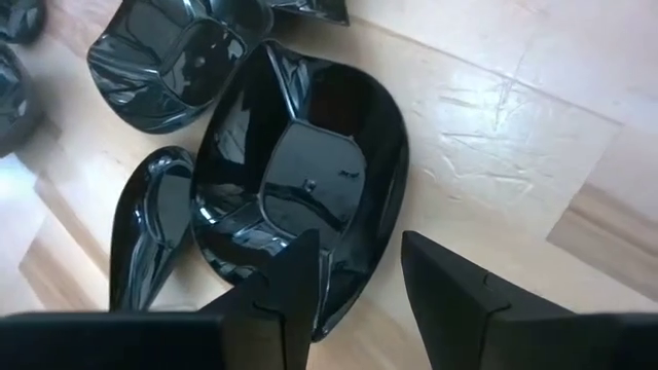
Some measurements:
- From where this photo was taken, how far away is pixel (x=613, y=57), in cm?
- 10.8 centimetres
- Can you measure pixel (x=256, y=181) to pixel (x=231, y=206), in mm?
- 15 millimetres
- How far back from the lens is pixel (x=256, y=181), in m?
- 0.134 metres
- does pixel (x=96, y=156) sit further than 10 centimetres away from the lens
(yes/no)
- Yes
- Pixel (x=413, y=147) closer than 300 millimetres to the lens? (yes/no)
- Yes
